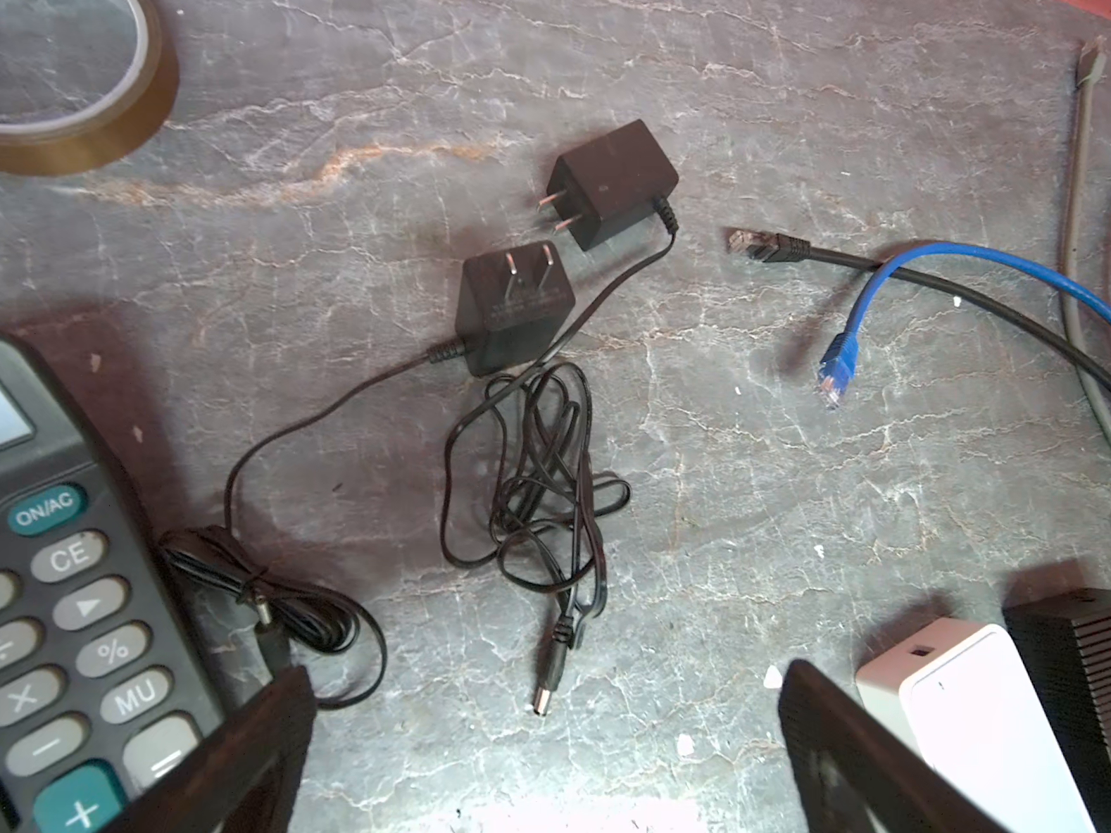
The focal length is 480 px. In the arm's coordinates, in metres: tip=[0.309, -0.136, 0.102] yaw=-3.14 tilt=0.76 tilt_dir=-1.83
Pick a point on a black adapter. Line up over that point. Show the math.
Black adapter: at (513, 307)
Spot straight below the gripper: (481, 627)
Gap right in the image ≈ 0.001 m
Gap up in the image ≈ 0.102 m
Image right, in the arm's axes = (cos(yaw), sin(yaw)) = (cos(-3.14), sin(-3.14)) = (-1.000, -0.002)
Image up, in the arm's axes = (-sin(yaw), cos(yaw)) = (0.002, -1.000)
Move = gap right × image right + gap up × image up = 0.001 × (-1.000, -0.002) + 0.102 × (0.002, -1.000) = (-0.001, -0.102) m
Goal = tip + move = (0.309, -0.136) + (-0.001, -0.102) = (0.308, -0.238) m
Length of the move = √((-0.001)² + (-0.102)²) = 0.102 m
Lined up already (within 0.02 m)? 0.102 ≥ 0.02, so no
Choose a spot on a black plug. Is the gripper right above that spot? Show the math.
Black plug: at (764, 245)
Spot straight below the gripper: (481, 627)
Gap right in the image ≈ 0.138 m
Gap up in the image ≈ 0.169 m
Image right, in the arm's axes = (cos(yaw), sin(yaw)) = (cos(-3.14), sin(-3.14)) = (-1.000, -0.002)
Image up, in the arm's axes = (-sin(yaw), cos(yaw)) = (0.002, -1.000)
Move = gap right × image right + gap up × image up = 0.138 × (-1.000, -0.002) + 0.169 × (0.002, -1.000) = (-0.138, -0.169) m
Goal = tip + move = (0.309, -0.136) + (-0.138, -0.169) = (0.171, -0.305) m
Length of the move = √((-0.138)² + (-0.169)²) = 0.218 m
Lined up (within 0.02 m)? 0.218 ≥ 0.02, so no
